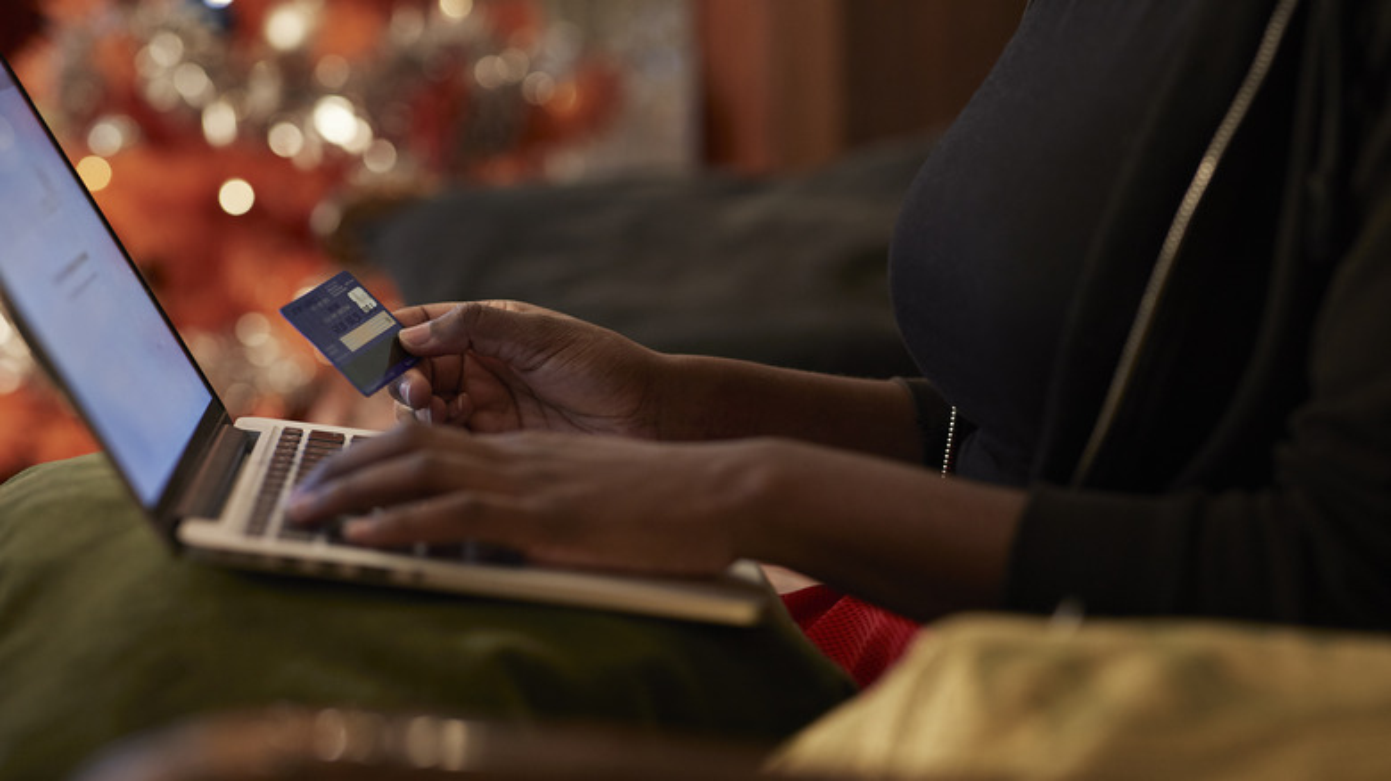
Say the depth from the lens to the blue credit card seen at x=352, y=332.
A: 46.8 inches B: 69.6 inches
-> A
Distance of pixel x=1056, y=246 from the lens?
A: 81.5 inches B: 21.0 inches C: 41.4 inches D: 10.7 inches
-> C
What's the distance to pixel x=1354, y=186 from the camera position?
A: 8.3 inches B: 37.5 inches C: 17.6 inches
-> B
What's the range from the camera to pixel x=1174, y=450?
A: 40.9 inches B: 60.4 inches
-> A
